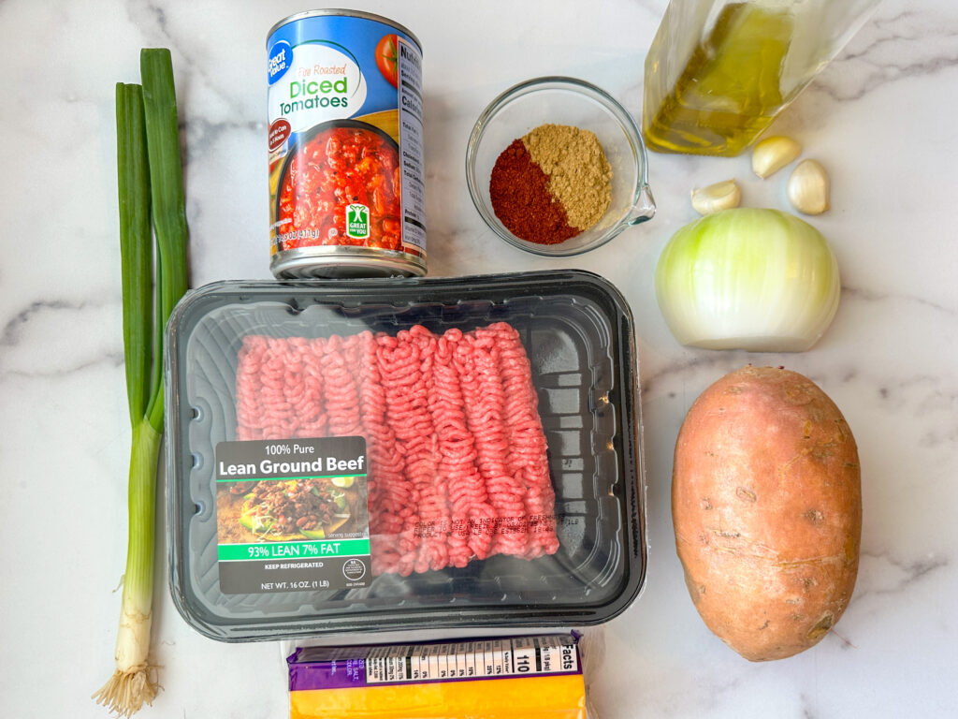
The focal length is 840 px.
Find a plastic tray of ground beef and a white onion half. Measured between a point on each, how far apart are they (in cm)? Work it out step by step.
Plastic tray of ground beef: at (420, 450), depth ≈ 35.3 cm
White onion half: at (747, 283), depth ≈ 37.7 cm
Offset in the image plane ≈ 16.2 cm
Depth offset = 37.7 - 35.3 = 2.4 cm
Distance = sqrt(offset in the image plane^2 + depth offset^2) = sqrt(16.2^2 + 2.4^2) = 16.4 cm
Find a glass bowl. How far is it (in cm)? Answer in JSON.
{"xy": [573, 113], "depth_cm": 41.4}
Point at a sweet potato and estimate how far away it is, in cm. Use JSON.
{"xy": [766, 510], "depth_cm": 34.6}
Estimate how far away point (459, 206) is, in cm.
41.4
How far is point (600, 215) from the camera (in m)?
0.396
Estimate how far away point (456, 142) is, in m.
0.416
